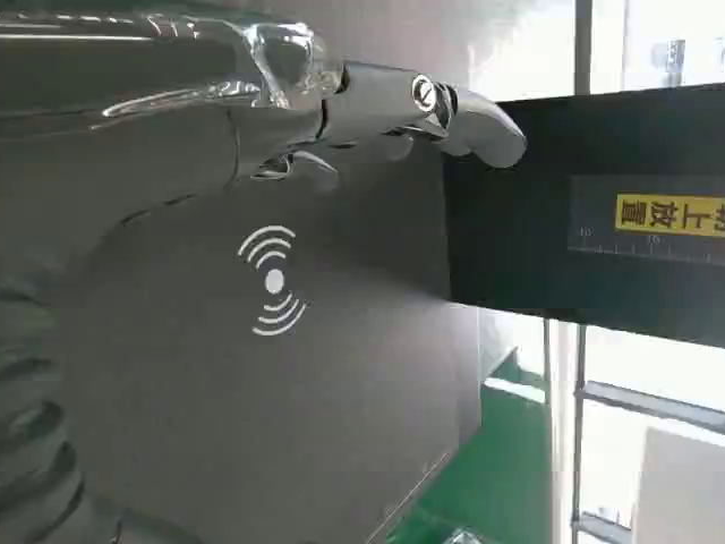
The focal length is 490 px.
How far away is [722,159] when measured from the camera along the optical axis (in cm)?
23.5

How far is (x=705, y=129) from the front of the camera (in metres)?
0.24

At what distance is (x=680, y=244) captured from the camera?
260 mm

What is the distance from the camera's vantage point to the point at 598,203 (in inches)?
11.04

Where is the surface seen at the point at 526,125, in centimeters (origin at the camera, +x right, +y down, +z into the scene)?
(10.2, -9.1, 29.3)

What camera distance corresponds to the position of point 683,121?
241mm

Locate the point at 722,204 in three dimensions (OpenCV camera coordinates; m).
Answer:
(0.191, -0.036, 0.241)

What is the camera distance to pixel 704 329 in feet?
0.87

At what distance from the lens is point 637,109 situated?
25.3 cm

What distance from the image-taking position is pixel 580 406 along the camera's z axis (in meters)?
2.43

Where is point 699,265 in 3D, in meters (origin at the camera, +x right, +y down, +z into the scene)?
(0.190, -0.003, 0.256)

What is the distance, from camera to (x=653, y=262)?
271 millimetres
